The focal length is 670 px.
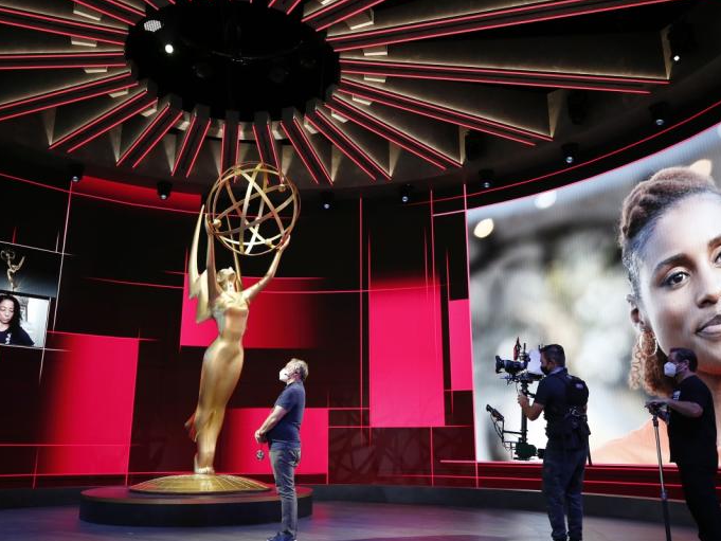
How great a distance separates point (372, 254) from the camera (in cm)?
1141

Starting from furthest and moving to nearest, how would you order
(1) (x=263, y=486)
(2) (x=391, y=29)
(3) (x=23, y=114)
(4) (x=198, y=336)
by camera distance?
(4) (x=198, y=336) → (3) (x=23, y=114) → (1) (x=263, y=486) → (2) (x=391, y=29)

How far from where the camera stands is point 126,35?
22.1ft

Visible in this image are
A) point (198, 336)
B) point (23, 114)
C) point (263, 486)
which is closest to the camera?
point (263, 486)

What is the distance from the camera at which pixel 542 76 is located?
23.8 feet

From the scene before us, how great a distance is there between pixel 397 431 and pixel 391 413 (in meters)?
0.30

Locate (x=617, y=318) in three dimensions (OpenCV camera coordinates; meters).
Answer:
(3.29, 0.61, 8.58)

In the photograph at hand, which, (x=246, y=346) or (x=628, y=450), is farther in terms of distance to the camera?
(x=246, y=346)

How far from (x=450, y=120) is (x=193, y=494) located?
528 cm

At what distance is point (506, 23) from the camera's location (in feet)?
21.1

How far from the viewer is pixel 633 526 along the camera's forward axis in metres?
7.03

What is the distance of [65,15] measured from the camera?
632 cm

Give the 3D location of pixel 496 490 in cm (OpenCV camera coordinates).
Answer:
(188, 306, 924)

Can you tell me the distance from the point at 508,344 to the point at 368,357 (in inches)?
93.5

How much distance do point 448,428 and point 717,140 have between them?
5.43 meters

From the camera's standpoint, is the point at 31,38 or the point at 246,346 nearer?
the point at 31,38

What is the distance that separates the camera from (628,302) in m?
8.45

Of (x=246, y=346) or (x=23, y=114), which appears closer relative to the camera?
(x=23, y=114)

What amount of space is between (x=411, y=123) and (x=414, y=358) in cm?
373

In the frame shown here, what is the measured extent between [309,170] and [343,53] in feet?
11.3

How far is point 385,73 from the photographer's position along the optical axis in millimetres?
7262

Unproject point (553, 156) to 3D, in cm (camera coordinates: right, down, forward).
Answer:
(287, -170, 1000)

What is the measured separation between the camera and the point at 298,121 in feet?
27.5
